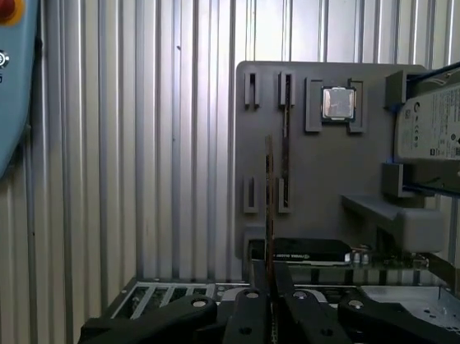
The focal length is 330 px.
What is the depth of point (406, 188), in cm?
32.5
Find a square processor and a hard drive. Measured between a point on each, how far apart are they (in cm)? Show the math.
Square processor: at (337, 106), depth ~ 33.6 cm
Hard drive: at (451, 126), depth ~ 26.0 cm
Difference in the image plane ~ 7.7 cm
Depth difference = 33.6 - 26.0 = 7.6 cm
Total distance = sqrt(difference in the image plane**2 + depth difference**2) = sqrt(7.7**2 + 7.6**2) = 10.8 cm
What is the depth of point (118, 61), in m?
0.34
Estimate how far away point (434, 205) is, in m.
0.36
